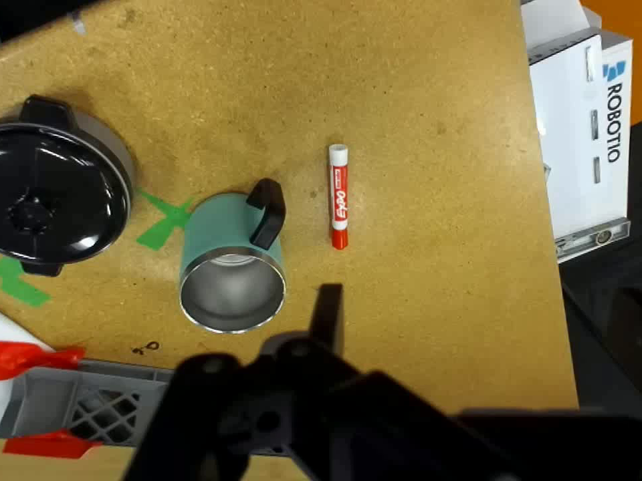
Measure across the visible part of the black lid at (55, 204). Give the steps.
Real size ~ 12.1 cm
Opposite edges: (0, 118), (89, 258)
Size in the image = sqrt((89 - 0)**2 + (258 - 118)**2) = 166 px
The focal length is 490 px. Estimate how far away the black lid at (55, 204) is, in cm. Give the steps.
Depth = focal length * real size / size in the image = 490 * 12.1 / 166 = 35.7 cm
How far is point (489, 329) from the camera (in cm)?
72.1
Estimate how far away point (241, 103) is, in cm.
45.1
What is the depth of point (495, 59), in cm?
48.6
